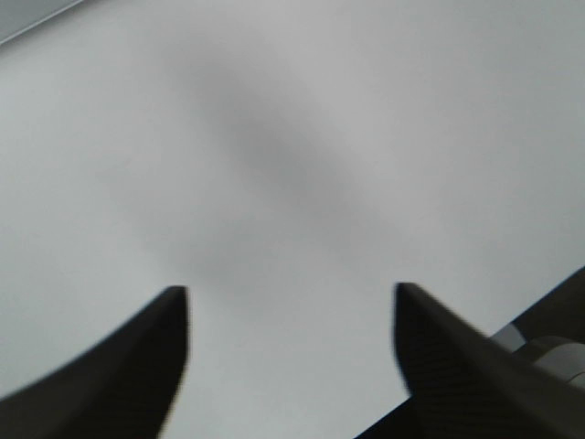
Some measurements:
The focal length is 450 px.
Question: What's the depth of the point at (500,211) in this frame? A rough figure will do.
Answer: 33 cm

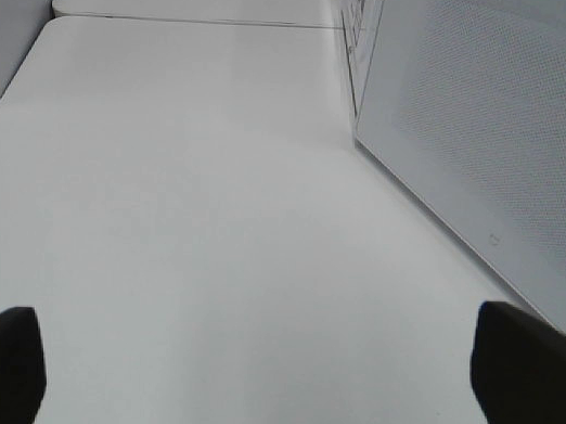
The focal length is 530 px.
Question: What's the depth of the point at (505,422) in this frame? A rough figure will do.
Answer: 11 cm

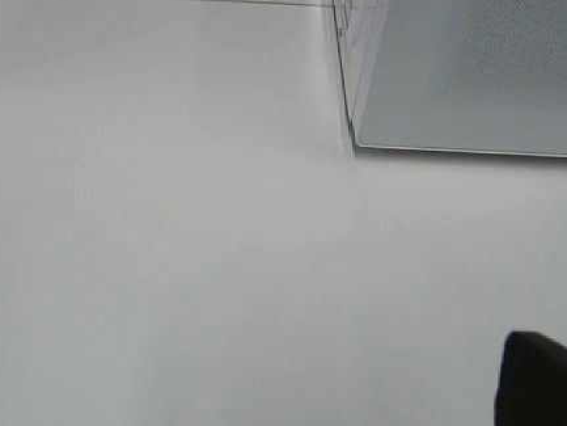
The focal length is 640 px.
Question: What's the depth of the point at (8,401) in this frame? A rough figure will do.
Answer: 37 cm

